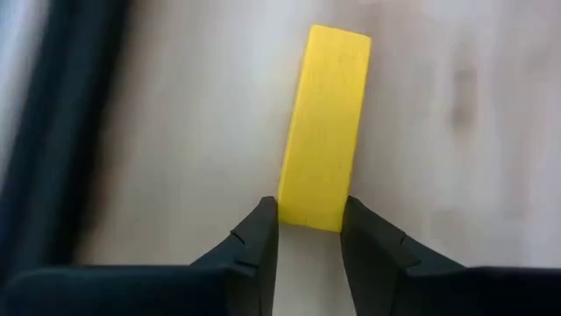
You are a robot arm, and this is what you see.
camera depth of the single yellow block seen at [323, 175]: 9.7 cm.
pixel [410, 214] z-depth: 11.2 cm.
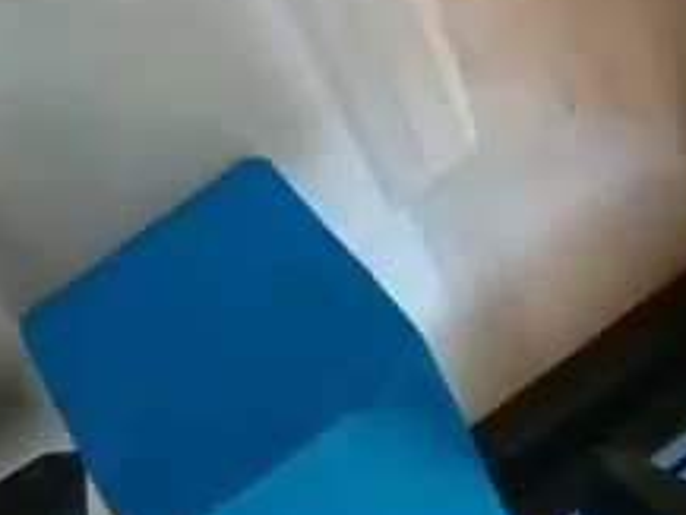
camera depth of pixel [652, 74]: 12.3 cm.
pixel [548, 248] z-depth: 13.6 cm.
